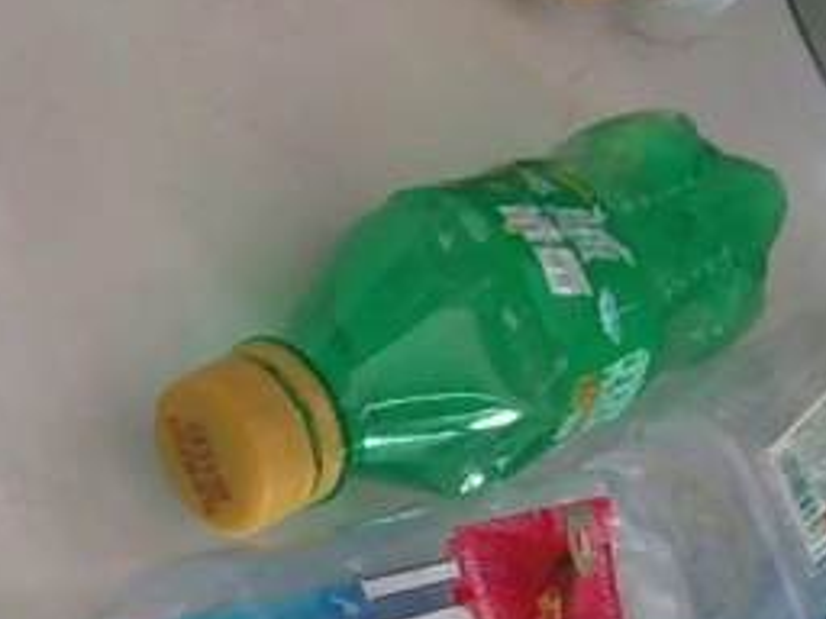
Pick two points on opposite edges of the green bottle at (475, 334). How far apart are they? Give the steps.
Actual size ~ 5.7 cm
Endpoints: (401, 191), (538, 455)
Size in the image = sqrt((538 - 401)**2 + (455 - 191)**2) = 297 px
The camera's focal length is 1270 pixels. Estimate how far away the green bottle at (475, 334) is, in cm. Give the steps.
Distance = focal length * actual size / size in the image = 1270 * 5.7 / 297 = 24.4 cm
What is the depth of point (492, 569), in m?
0.218
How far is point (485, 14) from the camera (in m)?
0.343
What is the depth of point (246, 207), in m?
0.274
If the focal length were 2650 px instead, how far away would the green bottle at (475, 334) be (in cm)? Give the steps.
Distance = focal length * actual size / size in the image = 2650 * 5.7 / 297 = 50.9 cm
